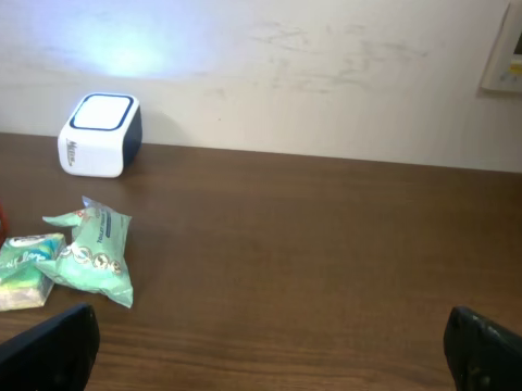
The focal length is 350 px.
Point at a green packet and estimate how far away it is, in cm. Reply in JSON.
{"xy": [88, 269], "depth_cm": 29.7}
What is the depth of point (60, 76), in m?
0.577
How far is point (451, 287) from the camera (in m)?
0.360
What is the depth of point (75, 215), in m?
0.335
